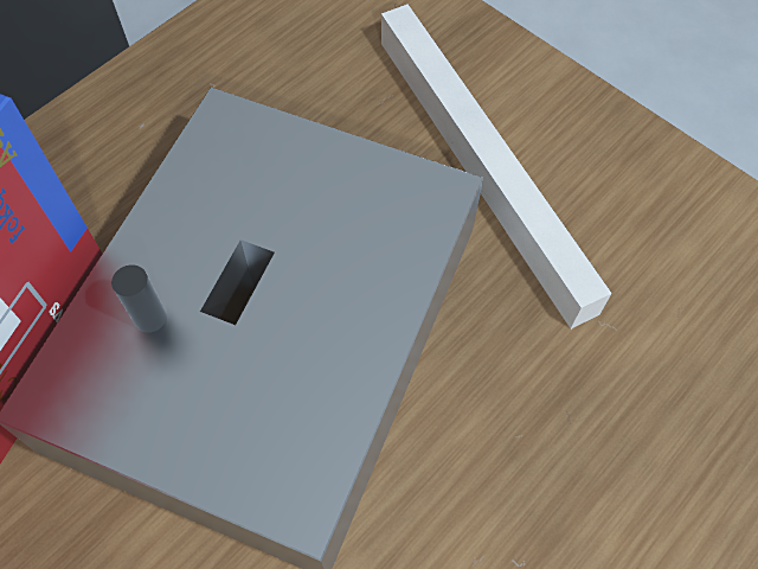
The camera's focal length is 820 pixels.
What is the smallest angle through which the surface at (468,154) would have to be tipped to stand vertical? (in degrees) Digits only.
1

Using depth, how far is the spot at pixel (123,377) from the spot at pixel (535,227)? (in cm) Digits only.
17

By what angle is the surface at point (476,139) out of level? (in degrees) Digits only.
1

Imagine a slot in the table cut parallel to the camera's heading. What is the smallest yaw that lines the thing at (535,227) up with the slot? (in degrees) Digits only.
27

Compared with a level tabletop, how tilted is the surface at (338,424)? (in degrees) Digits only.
0

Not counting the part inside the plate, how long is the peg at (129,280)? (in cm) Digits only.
3

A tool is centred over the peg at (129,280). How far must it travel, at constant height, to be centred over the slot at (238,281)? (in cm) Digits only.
3

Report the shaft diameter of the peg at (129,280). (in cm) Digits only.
1

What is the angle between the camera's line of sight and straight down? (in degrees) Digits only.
28

